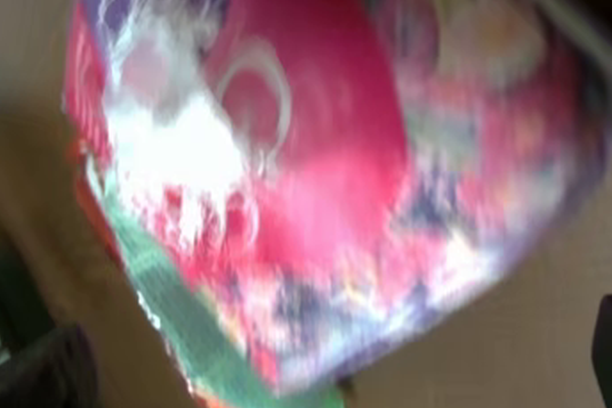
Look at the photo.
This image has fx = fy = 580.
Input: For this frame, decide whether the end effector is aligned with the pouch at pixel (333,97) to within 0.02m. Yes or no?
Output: no
